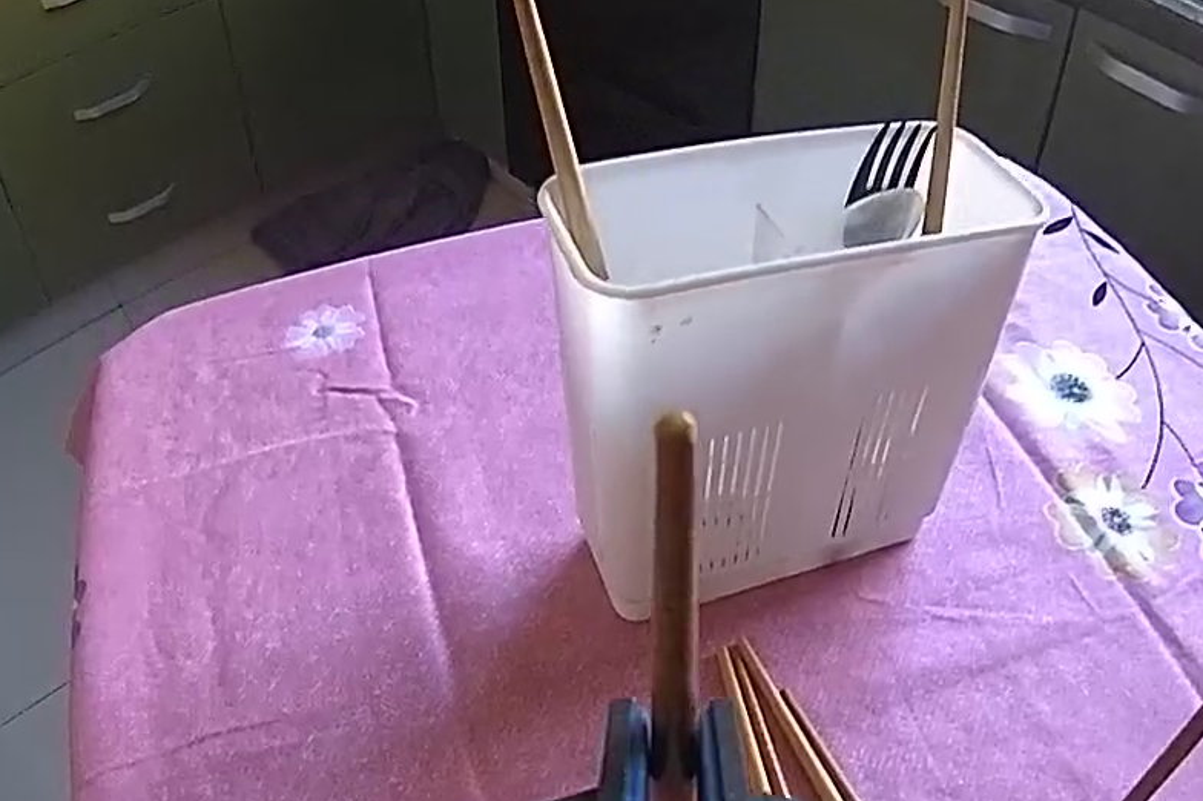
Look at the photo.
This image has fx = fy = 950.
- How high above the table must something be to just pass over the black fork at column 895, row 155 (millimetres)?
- 156mm
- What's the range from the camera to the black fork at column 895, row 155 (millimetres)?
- 290mm
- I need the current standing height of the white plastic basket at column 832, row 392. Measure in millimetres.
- 156mm
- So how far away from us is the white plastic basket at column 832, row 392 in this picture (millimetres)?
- 278mm
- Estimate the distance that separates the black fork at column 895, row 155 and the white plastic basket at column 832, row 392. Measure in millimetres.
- 86mm
